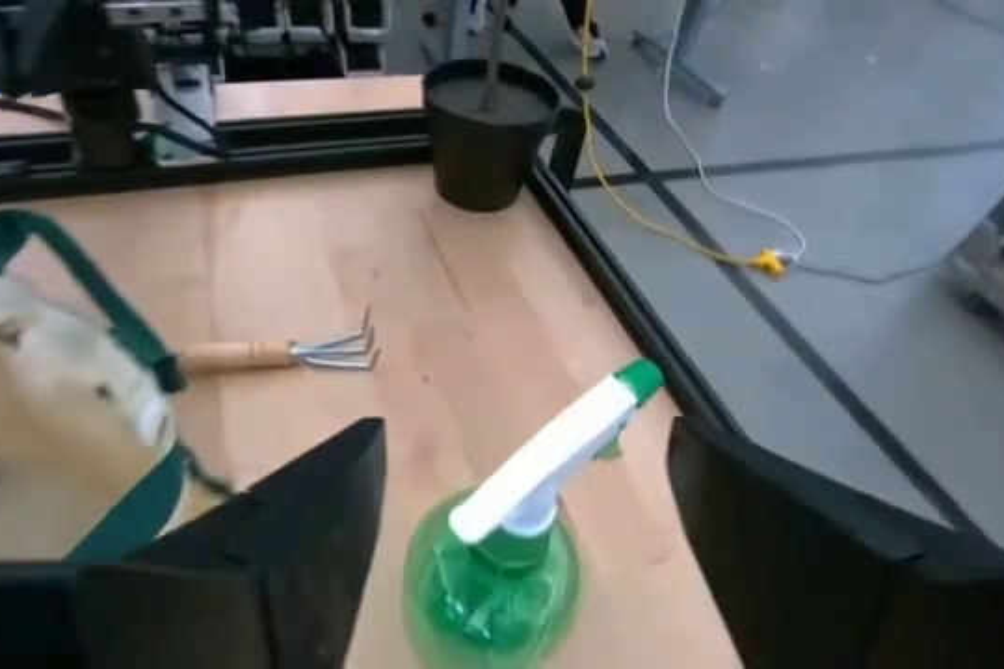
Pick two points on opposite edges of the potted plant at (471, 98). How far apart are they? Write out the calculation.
Actual size: about 11.8 cm
Edges: (425, 75), (543, 135)
Size in pixels = sqrt((543 - 425)^2 + (135 - 75)^2) = 132 px
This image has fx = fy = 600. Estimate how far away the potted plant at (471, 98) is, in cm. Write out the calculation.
Depth = focal length * actual size / size in pixels = 600 * 11.8 / 132 = 53.6 cm
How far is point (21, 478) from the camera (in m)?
0.31
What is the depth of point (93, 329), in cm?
24.0
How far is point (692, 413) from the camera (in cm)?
41.5
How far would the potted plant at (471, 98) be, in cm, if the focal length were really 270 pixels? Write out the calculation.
Depth = focal length * actual size / size in pixels = 270 * 11.8 / 132 = 24.1 cm
